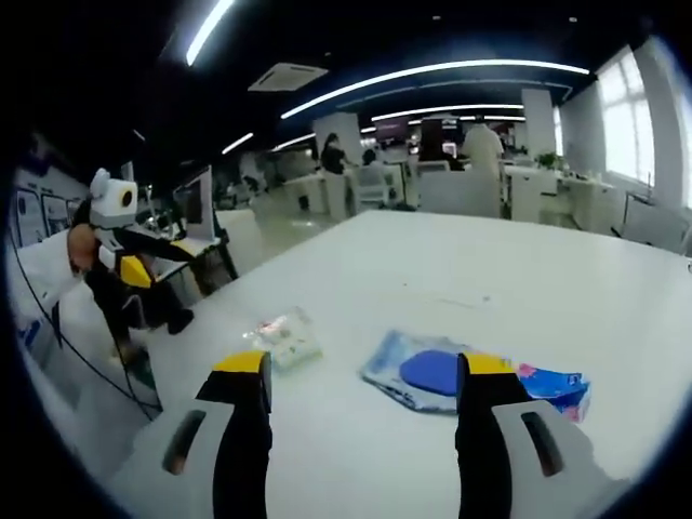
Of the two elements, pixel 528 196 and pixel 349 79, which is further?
pixel 349 79

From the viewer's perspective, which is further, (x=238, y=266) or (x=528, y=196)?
(x=528, y=196)

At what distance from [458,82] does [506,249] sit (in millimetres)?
5170

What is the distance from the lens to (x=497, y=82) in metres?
3.37

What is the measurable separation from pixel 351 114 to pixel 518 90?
4.24 metres

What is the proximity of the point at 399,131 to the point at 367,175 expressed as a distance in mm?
957

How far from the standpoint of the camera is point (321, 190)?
4.16 meters

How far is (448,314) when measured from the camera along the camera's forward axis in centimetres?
42.1

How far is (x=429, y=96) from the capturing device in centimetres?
426.0

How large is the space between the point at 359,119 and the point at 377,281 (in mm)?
5438

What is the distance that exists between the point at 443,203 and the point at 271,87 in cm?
315.0

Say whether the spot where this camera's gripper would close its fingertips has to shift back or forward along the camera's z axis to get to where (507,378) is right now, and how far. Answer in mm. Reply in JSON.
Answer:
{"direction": "back", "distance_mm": 60}

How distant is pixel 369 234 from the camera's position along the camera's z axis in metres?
0.90

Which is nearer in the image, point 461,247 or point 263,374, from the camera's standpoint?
point 263,374

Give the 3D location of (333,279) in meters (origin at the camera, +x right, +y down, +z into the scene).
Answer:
(-0.069, 0.074, 0.619)

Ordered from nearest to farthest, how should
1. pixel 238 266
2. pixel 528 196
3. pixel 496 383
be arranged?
pixel 496 383 < pixel 238 266 < pixel 528 196

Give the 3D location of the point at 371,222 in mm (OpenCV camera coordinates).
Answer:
(59, -139, 1052)

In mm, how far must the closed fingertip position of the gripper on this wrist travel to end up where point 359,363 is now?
256

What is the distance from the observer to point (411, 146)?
3238 mm

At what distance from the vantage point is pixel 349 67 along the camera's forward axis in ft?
9.81

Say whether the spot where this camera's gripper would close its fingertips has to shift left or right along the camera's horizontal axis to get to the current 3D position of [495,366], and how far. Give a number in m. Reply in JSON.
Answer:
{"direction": "right", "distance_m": 0.050}

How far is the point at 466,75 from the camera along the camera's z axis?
3.28 metres

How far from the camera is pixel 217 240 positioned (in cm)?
63.2

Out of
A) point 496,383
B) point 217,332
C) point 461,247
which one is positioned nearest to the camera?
point 496,383

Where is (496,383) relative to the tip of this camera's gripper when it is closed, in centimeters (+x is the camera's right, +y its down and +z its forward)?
(4.3, -0.3, -6.0)

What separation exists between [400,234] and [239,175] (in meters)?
5.00

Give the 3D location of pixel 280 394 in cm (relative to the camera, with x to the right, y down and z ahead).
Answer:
(-12.6, 22.8, 30.1)
